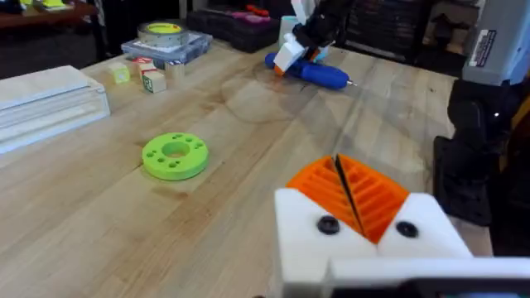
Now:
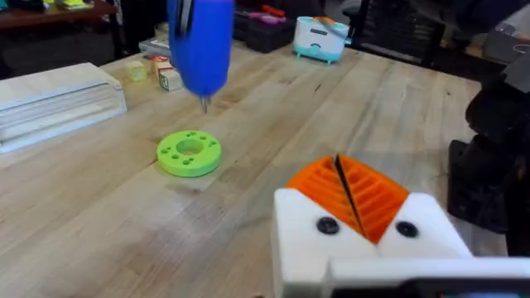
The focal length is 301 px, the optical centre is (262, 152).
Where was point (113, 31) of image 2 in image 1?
[96, 32]
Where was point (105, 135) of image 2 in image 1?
[88, 139]
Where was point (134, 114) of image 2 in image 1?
[118, 117]
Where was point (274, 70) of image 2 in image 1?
[260, 70]
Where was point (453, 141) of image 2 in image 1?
[437, 138]
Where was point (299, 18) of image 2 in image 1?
[283, 18]
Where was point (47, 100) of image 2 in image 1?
[26, 105]
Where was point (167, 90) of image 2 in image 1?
[151, 92]
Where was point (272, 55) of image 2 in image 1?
[257, 54]
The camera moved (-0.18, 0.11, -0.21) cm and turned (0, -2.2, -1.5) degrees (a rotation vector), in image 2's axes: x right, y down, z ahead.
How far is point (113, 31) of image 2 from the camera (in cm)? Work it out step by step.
Same point in image 1: (96, 32)
Lens distortion: small
Without the rotation = (96, 32) rotated by (0, 2.2, 1.5) degrees = (114, 30)
Disparity in x = 114 - 113 = 1 px, too small to triangulate
Estimated depth ≈ 247.6 cm
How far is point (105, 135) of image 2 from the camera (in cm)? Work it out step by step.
Same point in image 1: (88, 139)
Lens distortion: small
Without the rotation = (88, 139) rotated by (0, 2.2, 1.5) degrees = (103, 135)
Disparity in x = 103 - 105 = -2 px, too small to triangulate
Estimated depth ≈ 46.0 cm
